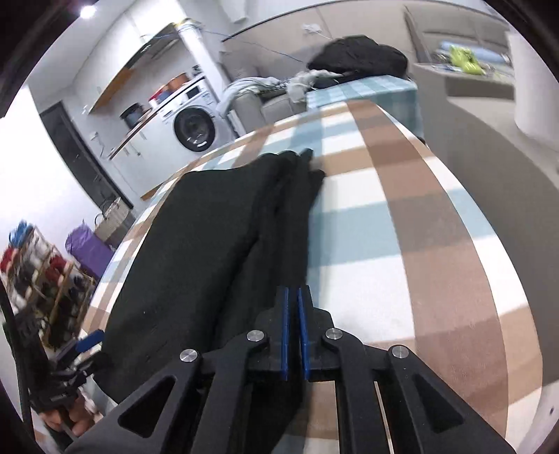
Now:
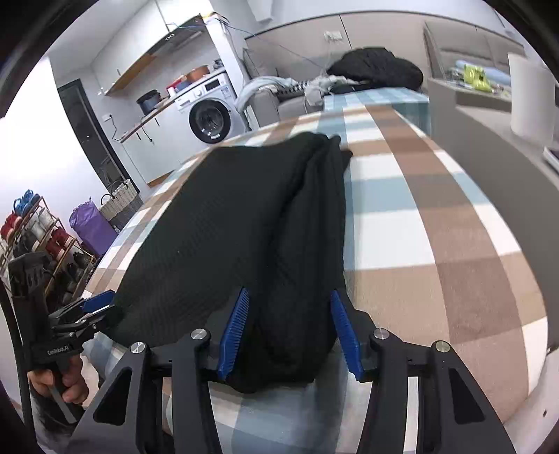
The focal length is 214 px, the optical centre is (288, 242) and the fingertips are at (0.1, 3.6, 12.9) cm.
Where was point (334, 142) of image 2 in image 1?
[303, 159]
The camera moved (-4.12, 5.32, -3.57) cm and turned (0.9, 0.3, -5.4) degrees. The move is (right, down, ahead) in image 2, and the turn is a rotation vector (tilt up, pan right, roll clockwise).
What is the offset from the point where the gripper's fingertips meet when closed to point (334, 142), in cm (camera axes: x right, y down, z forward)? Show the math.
Same point in image 1: (303, 159)
Lens distortion: too large to triangulate
Estimated depth ≈ 28.9 cm
Right of the camera ≈ 7.0 cm
Down from the camera ≈ -14.9 cm
From the fingertips = (right, down, depth) − fingertips = (7.0, -14.9, 28.9) − (0.1, 3.6, 12.9) = (6.9, -18.5, 16.0) cm
Would closing now pinch that exact spot? no
